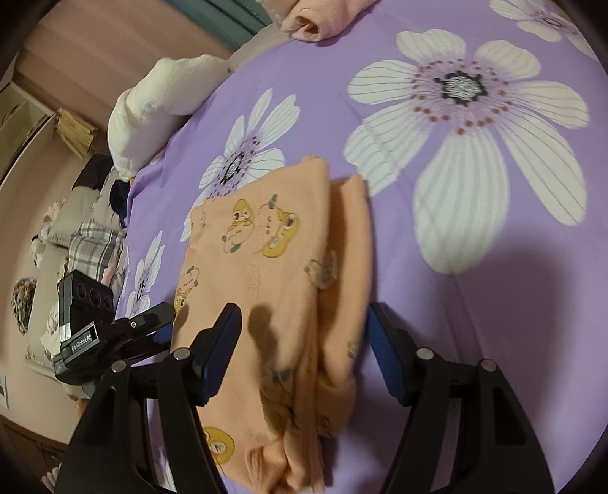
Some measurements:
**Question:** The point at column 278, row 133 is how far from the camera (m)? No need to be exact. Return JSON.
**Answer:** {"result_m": 0.26}

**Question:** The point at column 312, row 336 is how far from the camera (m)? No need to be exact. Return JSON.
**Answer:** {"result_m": 0.11}

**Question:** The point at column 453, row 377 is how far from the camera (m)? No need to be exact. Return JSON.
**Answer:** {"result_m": 0.06}

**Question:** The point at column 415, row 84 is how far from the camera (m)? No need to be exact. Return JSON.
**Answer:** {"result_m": 0.15}

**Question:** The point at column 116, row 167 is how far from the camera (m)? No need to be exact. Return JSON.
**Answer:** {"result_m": 0.56}

